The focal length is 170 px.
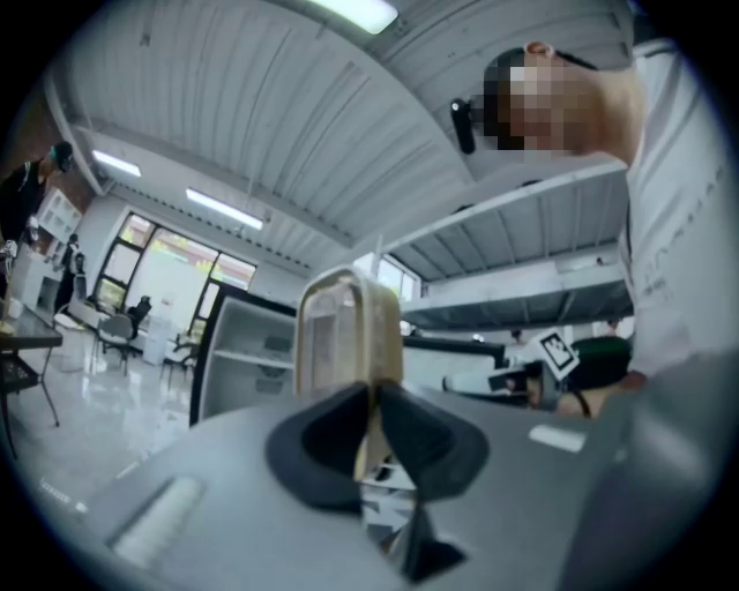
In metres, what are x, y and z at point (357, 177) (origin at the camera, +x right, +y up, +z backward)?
(-0.155, 1.320, -1.716)

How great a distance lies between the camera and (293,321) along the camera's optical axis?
0.407 m

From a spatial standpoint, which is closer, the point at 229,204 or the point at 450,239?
the point at 450,239

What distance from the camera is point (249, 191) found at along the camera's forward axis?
5.527ft

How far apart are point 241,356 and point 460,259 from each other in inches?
48.95

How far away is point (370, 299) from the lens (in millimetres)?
117

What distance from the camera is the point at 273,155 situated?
1465 mm

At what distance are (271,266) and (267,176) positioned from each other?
2.282 m

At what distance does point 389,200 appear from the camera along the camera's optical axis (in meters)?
1.970

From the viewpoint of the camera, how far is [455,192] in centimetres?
150.4

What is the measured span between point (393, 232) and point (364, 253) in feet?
2.482

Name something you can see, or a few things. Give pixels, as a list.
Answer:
- container [348,329]
- fridge [237,348]

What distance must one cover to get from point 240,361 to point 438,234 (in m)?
1.082

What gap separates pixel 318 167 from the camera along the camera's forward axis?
163.5cm

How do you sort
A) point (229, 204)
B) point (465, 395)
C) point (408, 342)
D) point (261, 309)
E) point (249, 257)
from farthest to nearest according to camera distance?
point (249, 257), point (229, 204), point (408, 342), point (261, 309), point (465, 395)

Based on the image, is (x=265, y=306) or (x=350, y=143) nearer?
(x=265, y=306)

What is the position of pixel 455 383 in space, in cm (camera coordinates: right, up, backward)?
(10.2, -10.7, -18.7)

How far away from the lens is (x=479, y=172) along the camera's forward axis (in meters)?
1.267
